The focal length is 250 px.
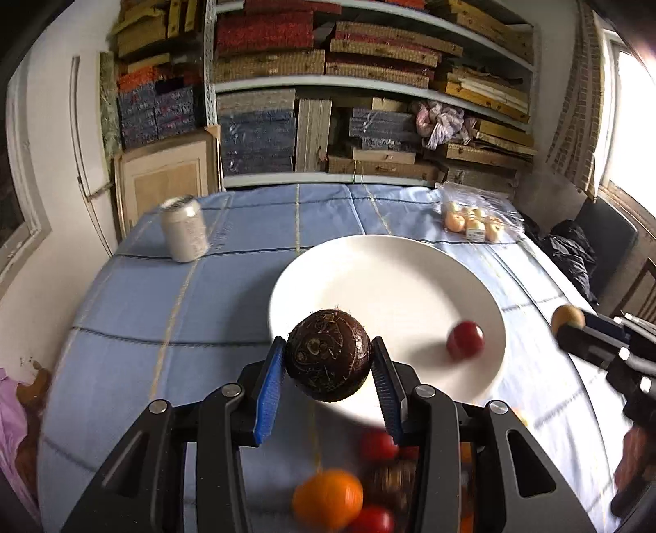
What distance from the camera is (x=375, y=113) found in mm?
1061

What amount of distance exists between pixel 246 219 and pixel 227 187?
965 millimetres

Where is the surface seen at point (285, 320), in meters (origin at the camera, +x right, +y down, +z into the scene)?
(-0.042, 0.040, 0.239)

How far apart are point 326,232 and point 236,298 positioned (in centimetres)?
19.1

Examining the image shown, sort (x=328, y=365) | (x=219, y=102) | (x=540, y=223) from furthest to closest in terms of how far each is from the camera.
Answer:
(x=540, y=223)
(x=219, y=102)
(x=328, y=365)

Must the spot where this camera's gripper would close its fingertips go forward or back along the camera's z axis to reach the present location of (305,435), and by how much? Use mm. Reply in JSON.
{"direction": "forward", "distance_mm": 49}

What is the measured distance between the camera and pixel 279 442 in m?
0.173

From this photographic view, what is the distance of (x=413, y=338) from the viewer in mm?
253

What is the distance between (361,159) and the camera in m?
1.194

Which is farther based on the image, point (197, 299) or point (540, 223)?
point (540, 223)

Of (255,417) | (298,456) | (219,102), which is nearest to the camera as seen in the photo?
(255,417)

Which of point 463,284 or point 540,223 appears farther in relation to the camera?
point 540,223

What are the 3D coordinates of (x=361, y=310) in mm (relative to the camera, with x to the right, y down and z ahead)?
(36, 36, 280)

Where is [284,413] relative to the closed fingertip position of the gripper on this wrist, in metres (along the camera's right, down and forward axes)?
(-0.038, 0.082, 0.063)

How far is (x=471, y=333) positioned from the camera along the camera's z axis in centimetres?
20.8

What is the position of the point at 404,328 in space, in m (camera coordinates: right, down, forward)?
(0.081, 0.054, 0.263)

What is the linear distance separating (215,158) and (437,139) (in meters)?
1.098

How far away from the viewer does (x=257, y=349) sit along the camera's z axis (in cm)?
24.0

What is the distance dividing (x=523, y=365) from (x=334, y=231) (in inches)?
13.79

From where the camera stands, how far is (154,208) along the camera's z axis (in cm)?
46.6

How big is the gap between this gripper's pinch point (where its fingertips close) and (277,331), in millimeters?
100

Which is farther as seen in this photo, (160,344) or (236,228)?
(236,228)

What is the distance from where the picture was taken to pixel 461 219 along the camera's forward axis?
1.426ft

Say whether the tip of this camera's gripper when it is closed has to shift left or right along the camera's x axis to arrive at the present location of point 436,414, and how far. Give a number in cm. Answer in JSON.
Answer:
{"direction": "right", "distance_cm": 3.3}

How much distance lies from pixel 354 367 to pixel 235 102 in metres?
1.327

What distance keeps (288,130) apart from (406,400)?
130.5cm

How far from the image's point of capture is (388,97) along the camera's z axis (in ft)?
3.563
